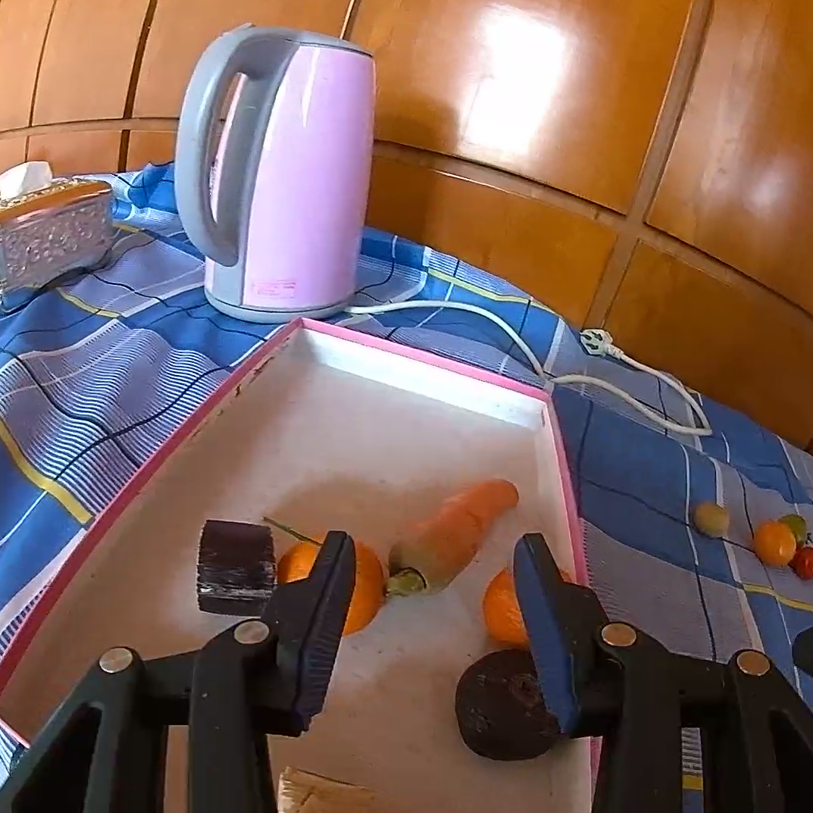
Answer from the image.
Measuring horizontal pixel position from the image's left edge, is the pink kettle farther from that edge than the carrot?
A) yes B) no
B) no
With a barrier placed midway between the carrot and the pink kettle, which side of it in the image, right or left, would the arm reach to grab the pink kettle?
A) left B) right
A) left
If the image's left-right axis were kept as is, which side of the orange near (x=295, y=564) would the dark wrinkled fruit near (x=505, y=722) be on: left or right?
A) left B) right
B) right
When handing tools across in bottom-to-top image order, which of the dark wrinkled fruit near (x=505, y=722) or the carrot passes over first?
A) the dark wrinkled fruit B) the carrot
A) the dark wrinkled fruit
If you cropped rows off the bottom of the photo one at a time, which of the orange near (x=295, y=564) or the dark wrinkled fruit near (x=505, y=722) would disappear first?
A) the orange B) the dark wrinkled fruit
B) the dark wrinkled fruit
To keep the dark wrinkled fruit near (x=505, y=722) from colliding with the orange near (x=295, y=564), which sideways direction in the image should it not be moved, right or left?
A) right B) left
B) left
